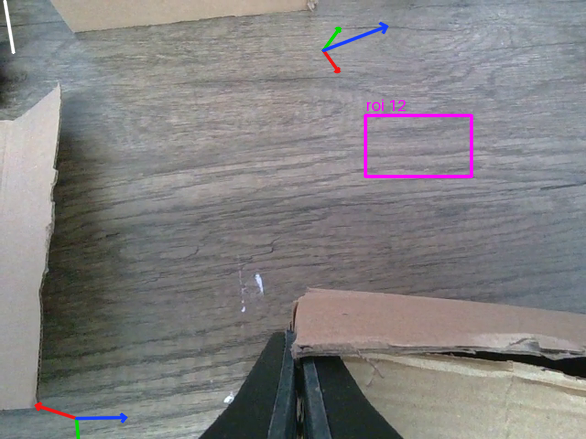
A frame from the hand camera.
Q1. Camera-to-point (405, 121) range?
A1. About 244 millimeters

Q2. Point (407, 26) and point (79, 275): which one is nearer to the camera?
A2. Point (79, 275)

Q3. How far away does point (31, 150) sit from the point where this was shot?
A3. About 212 millimeters

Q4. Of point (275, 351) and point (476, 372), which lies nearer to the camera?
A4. Point (275, 351)

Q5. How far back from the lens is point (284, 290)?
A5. About 208 millimeters

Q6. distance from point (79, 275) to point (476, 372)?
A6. About 210 millimeters

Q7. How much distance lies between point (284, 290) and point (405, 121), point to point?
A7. About 140 millimeters

